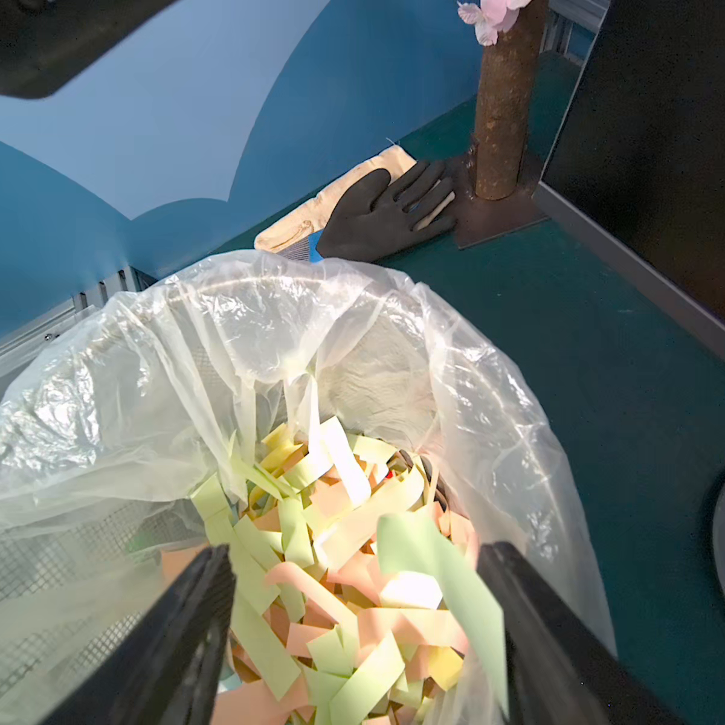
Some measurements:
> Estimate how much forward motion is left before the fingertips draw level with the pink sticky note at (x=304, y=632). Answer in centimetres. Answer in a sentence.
The fingertips would draw even with the pink sticky note at (x=304, y=632) after a forward move of 9.4 cm.
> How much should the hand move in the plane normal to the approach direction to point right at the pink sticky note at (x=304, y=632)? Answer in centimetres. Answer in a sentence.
The alignment correction needed for the pink sticky note at (x=304, y=632) in the gripper frame is 3.0 cm left and 19.0 cm down.
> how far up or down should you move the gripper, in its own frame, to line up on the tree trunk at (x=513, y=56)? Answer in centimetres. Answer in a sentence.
The up/down offset of the tree trunk at (x=513, y=56) from the tool axis, in the tool frame, is 13.6 cm up.
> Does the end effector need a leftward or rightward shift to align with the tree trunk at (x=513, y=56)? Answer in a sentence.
To reach the tree trunk at (x=513, y=56), the hand has to go right.
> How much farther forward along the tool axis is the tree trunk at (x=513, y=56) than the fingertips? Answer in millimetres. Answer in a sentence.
Ignoring sideways offset, the tree trunk at (x=513, y=56) is ahead of the fingertips along the gripper's axis by 367 mm.
